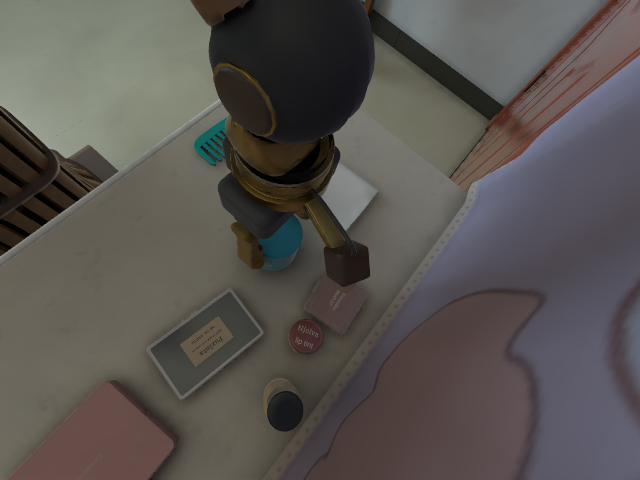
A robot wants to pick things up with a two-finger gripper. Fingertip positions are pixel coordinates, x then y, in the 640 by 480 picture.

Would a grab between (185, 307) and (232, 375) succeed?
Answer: Yes

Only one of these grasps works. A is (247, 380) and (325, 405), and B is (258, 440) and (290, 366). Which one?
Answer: B

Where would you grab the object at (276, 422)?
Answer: [[262, 432], [299, 378]]

